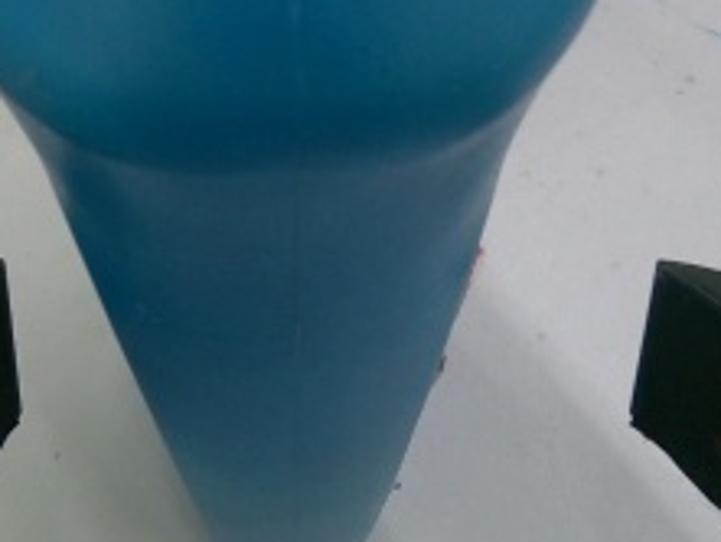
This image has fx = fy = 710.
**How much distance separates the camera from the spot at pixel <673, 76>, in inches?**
around 10.6 inches

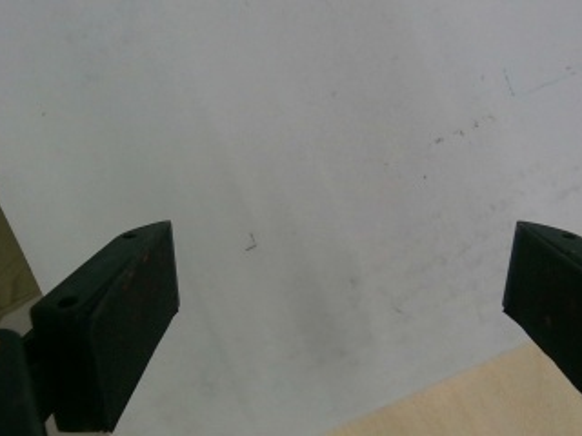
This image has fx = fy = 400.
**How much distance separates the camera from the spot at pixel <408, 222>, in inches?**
around 8.0 inches

